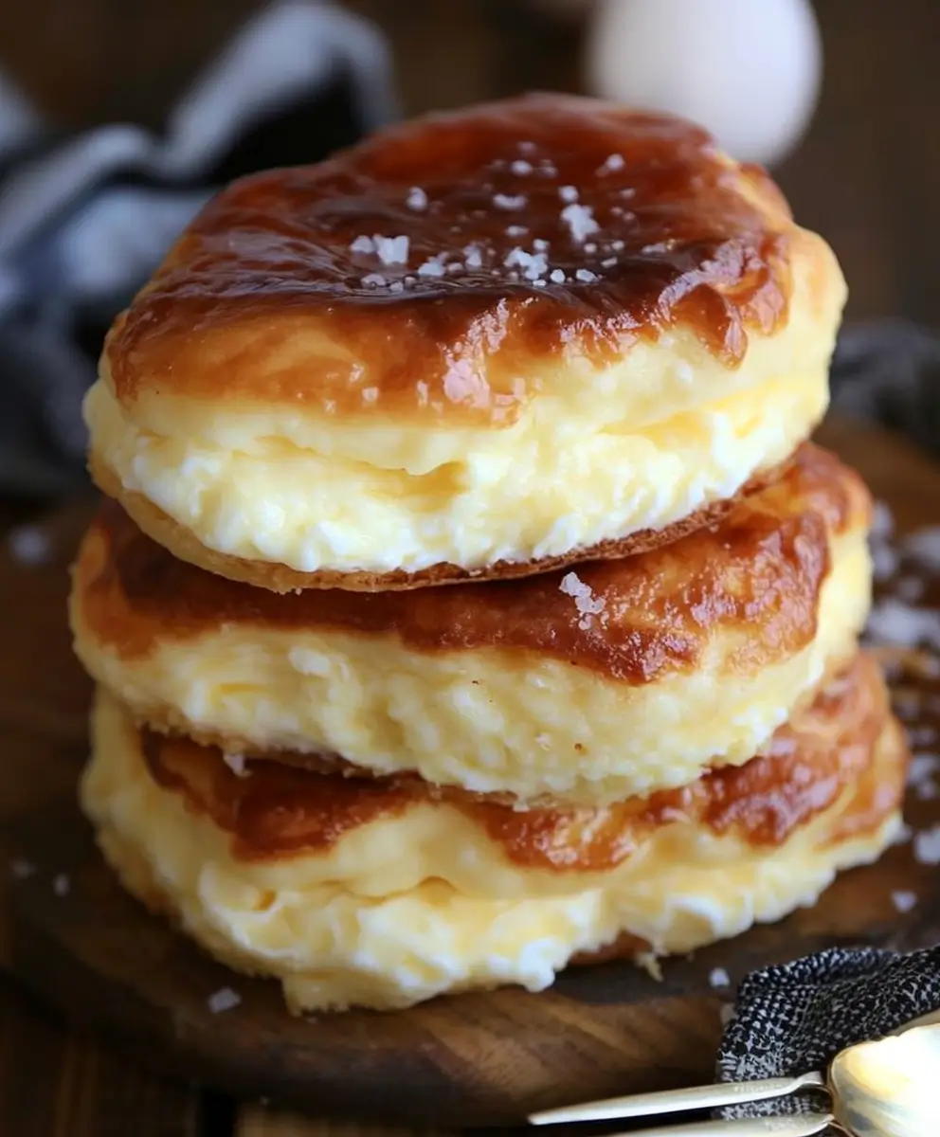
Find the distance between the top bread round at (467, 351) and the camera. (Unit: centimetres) ~27 centimetres.
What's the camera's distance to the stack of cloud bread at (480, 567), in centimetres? ~28 centimetres.
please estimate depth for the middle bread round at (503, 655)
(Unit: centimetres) ~29 centimetres.
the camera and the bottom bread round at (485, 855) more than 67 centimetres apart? No.
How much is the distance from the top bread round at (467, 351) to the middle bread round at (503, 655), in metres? ~0.04 metres.
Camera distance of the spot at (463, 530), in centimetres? ~28 centimetres.
